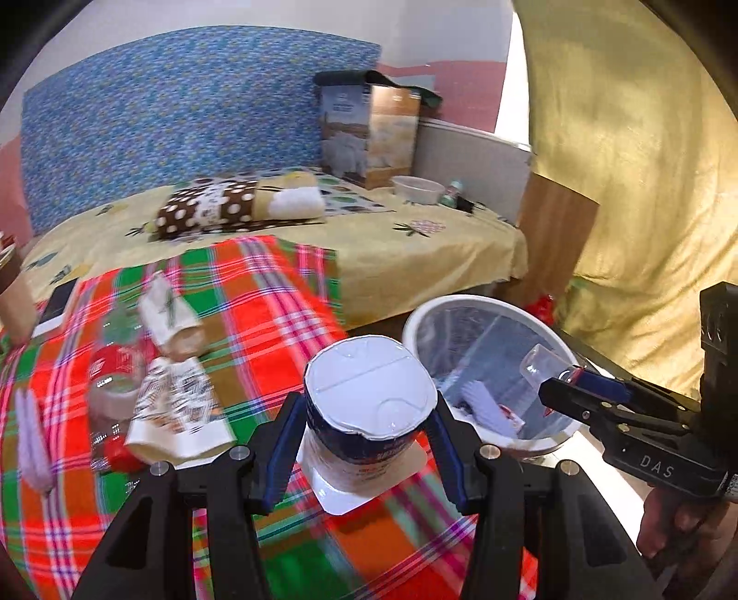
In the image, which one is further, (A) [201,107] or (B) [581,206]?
(A) [201,107]

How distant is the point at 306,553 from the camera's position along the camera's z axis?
128mm

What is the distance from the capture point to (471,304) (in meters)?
0.384

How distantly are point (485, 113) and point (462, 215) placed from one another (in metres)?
0.528

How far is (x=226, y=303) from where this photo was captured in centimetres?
29.5

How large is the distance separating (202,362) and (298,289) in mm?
150

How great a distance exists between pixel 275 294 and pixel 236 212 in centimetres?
46.9

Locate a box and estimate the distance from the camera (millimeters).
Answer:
(369,134), 982 millimeters

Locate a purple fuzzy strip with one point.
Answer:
[32, 443]

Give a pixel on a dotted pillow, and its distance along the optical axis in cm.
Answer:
(208,210), 60.6 cm

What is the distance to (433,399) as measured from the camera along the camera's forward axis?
0.099 meters

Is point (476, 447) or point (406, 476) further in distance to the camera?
point (406, 476)

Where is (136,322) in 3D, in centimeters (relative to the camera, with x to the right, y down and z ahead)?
(-22.8, -0.1, 21.5)

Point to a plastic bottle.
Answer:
(113, 374)

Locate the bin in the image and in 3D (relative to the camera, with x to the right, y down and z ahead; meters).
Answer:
(429, 314), at (0.080, -0.012, 0.351)

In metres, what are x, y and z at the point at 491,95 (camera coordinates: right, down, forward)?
(0.537, -0.982, 0.837)

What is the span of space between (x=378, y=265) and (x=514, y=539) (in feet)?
2.069

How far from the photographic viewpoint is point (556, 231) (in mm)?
833

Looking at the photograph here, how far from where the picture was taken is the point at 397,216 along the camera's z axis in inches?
34.41

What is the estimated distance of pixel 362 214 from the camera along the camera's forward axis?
0.851 meters

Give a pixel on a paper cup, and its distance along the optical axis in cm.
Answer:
(369,383), 10.0 cm

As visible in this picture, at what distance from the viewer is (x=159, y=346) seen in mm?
205

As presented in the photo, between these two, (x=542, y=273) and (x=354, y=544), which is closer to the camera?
(x=354, y=544)
